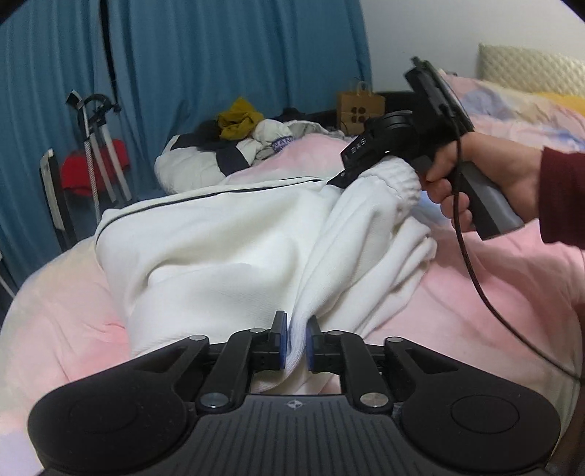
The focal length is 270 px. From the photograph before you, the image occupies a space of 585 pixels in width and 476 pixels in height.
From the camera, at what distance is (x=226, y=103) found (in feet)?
4.644

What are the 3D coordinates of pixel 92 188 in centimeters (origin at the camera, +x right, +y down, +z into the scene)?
(-96.3, -31.4, 99.9)

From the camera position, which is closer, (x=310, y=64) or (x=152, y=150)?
(x=152, y=150)

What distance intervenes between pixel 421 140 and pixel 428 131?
0.053 feet

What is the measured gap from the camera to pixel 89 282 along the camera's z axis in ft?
1.128

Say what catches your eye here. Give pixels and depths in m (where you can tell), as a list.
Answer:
- brown paper bag (359, 108): 1.560 m
- waistband (387, 183)

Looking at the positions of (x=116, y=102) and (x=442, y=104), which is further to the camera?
(x=116, y=102)

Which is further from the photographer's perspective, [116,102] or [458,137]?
[116,102]

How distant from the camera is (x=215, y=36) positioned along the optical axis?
117.2cm

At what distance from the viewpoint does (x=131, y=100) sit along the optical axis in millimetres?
1116

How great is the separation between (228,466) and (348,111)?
73.19 inches

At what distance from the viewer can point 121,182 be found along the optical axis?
1.093 meters

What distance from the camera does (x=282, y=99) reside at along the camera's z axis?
157.7 cm

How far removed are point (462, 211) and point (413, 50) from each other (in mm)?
1884

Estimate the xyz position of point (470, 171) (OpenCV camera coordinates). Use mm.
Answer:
(168, -80, 217)

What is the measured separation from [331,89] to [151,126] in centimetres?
124.0

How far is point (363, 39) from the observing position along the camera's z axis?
5.204 feet

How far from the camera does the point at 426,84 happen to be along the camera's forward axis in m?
0.209
